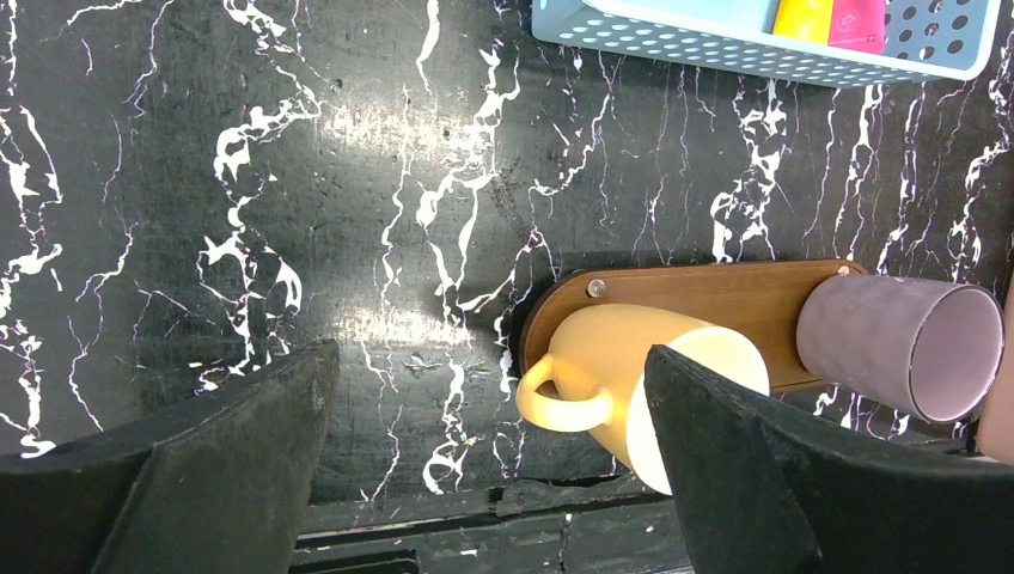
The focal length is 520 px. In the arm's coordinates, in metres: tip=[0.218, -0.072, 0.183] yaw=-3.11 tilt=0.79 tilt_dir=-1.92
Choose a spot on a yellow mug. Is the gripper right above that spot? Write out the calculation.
Yellow mug: at (603, 340)
Going straight down, the gripper lands at: (392, 279)
Offset right in the picture ≈ 0.088 m
Offset up in the picture ≈ -0.024 m
Picture right, in the arm's axes = (cos(yaw), sin(yaw)) = (cos(-3.11), sin(-3.11)) = (-1.000, -0.032)
Picture up, in the arm's axes = (-sin(yaw), cos(yaw)) = (0.032, -1.000)
Move = offset right × picture right + offset up × picture up = 0.088 × (-1.000, -0.032) + (-0.024) × (0.032, -1.000) = (-0.089, 0.021) m
Target = tip + move = (0.218, -0.072) + (-0.089, 0.021) = (0.129, -0.051) m
Length of the move = √((-0.089)² + 0.021²) = 0.091 m
Lined up (within 0.02 m)? 0.091 ≥ 0.02, so no
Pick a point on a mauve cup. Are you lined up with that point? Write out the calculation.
Mauve cup: at (899, 337)
Going straight down, the gripper lands at: (392, 279)
Offset right in the picture ≈ 0.284 m
Offset up in the picture ≈ -0.034 m
Picture right, in the arm's axes = (cos(yaw), sin(yaw)) = (cos(-3.11), sin(-3.11)) = (-1.000, -0.032)
Picture up, in the arm's axes = (-sin(yaw), cos(yaw)) = (0.032, -1.000)
Move = offset right × picture right + offset up × picture up = 0.284 × (-1.000, -0.032) + (-0.034) × (0.032, -1.000) = (-0.285, 0.025) m
Target = tip + move = (0.218, -0.072) + (-0.285, 0.025) = (-0.067, -0.047) m
Length of the move = √((-0.285)² + 0.025²) = 0.286 m
Lined up (within 0.02 m)? 0.286 ≥ 0.02, so no
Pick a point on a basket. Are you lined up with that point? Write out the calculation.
Basket: at (941, 30)
Going straight down, the gripper lands at: (392, 279)
Offset right in the picture ≈ 0.352 m
Offset up in the picture ≈ 0.159 m
Picture right, in the arm's axes = (cos(yaw), sin(yaw)) = (cos(-3.11), sin(-3.11)) = (-1.000, -0.032)
Picture up, in the arm's axes = (-sin(yaw), cos(yaw)) = (0.032, -1.000)
Move = offset right × picture right + offset up × picture up = 0.352 × (-1.000, -0.032) + 0.159 × (0.032, -1.000) = (-0.347, -0.170) m
Target = tip + move = (0.218, -0.072) + (-0.347, -0.170) = (-0.129, -0.242) m
Length of the move = √((-0.347)² + (-0.170)²) = 0.386 m
Lined up (within 0.02 m)? 0.386 ≥ 0.02, so no
